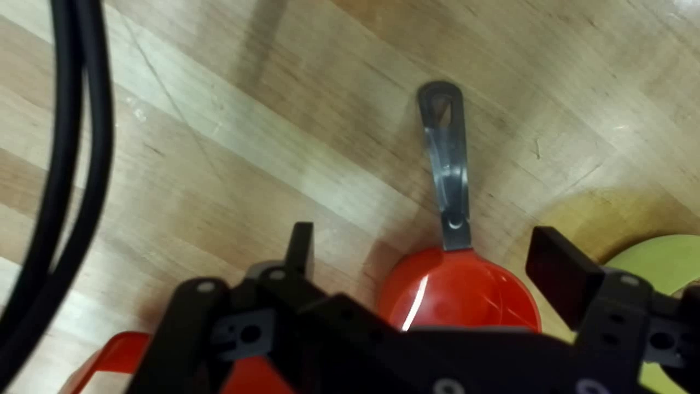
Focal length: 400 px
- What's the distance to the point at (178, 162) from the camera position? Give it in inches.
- Somewhere near 7.3 in.
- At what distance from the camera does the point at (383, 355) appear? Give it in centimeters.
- The camera is 7.7 cm from the point at (383, 355).
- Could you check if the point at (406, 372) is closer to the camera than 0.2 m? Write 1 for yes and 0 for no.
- 1
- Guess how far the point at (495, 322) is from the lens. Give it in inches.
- It's about 8.4 in away.
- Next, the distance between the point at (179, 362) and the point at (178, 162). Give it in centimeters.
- Looks like 12.3 cm.
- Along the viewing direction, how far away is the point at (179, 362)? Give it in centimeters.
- I'd say 8.2 cm.
